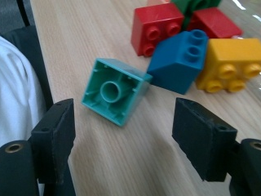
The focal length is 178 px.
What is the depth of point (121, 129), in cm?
11.6
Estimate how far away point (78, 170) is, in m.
0.103
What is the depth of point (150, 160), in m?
0.106
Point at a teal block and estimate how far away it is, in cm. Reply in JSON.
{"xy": [116, 90], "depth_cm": 11.4}
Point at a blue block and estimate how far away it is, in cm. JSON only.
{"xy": [179, 61], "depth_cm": 10.9}
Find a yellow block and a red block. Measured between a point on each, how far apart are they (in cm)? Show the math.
Yellow block: pixel (234, 62), depth ~ 10.6 cm
Red block: pixel (154, 27), depth ~ 12.5 cm
Difference in the image plane ~ 5.2 cm
Depth difference = 12.5 - 10.6 = 1.9 cm
Total distance = sqrt(difference in the image plane**2 + depth difference**2) = sqrt(5.2**2 + 1.9**2) = 5.5 cm
